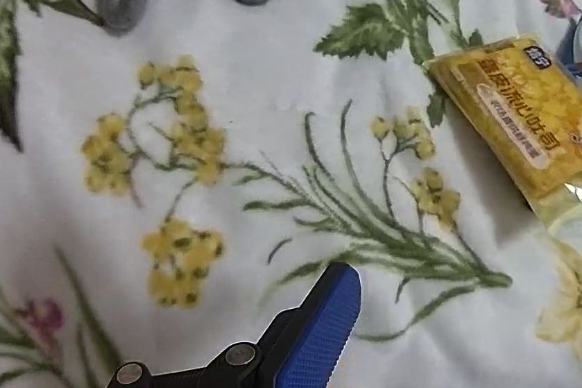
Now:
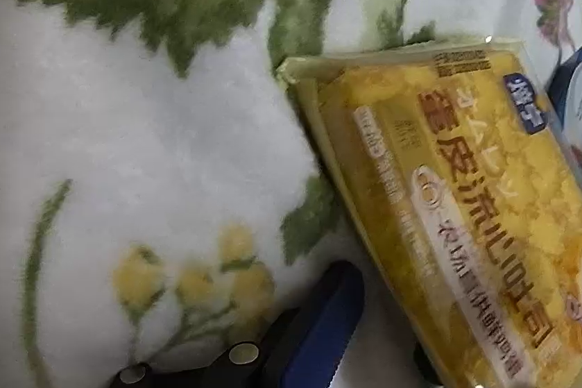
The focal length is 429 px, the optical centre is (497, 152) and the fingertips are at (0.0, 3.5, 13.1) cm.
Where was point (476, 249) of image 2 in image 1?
[511, 110]
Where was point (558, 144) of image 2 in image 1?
[561, 70]
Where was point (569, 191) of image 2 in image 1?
[569, 90]
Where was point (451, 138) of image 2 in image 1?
[495, 74]
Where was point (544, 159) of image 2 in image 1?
[552, 78]
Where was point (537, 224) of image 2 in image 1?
[548, 104]
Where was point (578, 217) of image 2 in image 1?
[577, 101]
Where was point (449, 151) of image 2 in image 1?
[494, 78]
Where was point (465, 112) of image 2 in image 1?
[502, 64]
